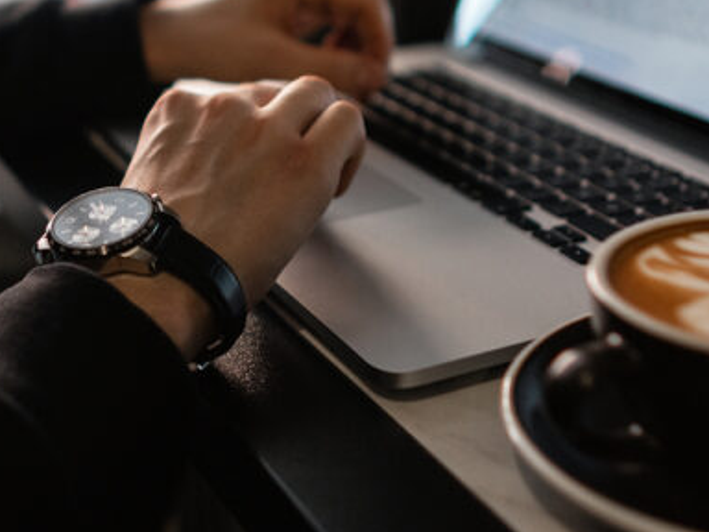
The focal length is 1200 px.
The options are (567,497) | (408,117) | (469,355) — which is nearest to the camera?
(567,497)

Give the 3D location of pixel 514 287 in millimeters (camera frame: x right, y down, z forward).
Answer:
(77, 10, 585)

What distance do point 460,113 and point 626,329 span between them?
1.48 ft

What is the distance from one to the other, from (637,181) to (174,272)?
11.9 inches

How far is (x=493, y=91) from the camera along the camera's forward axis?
0.89 meters

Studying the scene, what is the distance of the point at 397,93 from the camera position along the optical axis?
0.89 meters

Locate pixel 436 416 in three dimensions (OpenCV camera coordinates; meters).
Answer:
(0.03, 0.06, 0.50)

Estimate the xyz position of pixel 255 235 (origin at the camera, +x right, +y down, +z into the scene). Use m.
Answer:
(-0.05, -0.01, 0.57)

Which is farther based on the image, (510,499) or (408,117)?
(408,117)

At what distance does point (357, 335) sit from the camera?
54 cm

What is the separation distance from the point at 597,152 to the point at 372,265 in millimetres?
214

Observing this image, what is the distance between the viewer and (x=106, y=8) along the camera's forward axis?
866mm

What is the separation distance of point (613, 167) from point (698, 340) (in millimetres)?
361

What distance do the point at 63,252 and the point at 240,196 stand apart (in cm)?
9

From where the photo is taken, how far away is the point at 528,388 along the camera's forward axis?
0.46 meters

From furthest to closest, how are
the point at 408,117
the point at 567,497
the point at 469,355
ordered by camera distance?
the point at 408,117, the point at 469,355, the point at 567,497

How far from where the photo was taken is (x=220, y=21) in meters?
0.86

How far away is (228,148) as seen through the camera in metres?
0.60

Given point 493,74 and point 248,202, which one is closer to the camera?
point 248,202

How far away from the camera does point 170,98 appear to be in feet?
2.16

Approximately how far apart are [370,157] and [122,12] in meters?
0.23

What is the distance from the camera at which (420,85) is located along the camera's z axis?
35.7 inches

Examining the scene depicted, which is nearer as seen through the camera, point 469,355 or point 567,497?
point 567,497
